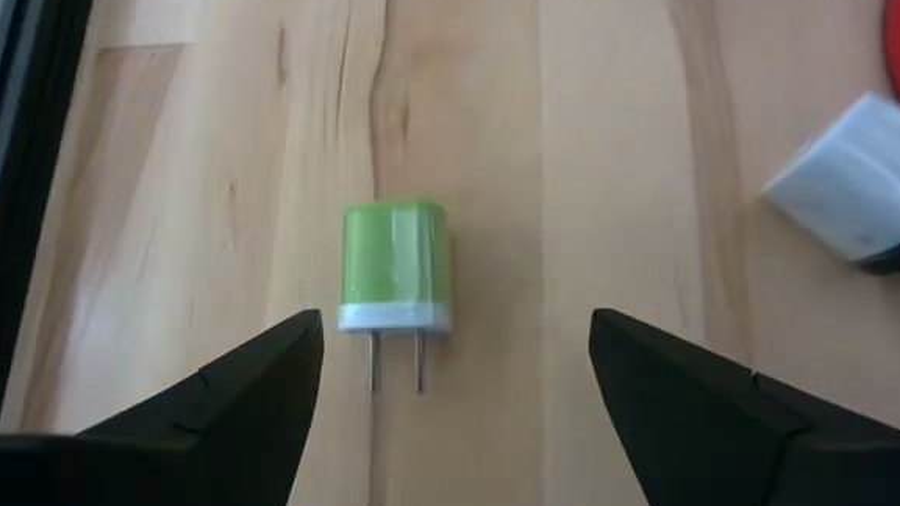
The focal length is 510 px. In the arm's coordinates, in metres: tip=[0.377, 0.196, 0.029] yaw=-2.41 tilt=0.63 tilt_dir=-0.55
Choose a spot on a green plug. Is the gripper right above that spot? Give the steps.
Green plug: pixel (397, 274)
Spot straight below the gripper: (480, 338)
Gap right in the picture ~ -0.018 m
Gap up in the picture ~ 0.015 m
Picture right, in the arm's axes = (cos(yaw), sin(yaw)) = (cos(-2.41), sin(-2.41)) = (-0.744, -0.668)
Picture up, in the arm's axes = (-sin(yaw), cos(yaw)) = (0.668, -0.744)
Move = gap right * picture right + gap up * picture up = -0.018 * (-0.744, -0.668) + 0.015 * (0.668, -0.744) = (0.023, 0.001) m
New position = tip + move = (0.377, 0.196) + (0.023, 0.001) = (0.400, 0.197) m
Distance to move = sqrt(0.023**2 + 0.001**2) = 0.023 m
Lined up (within 0.02 m)? 0.023 >= 0.02, so no
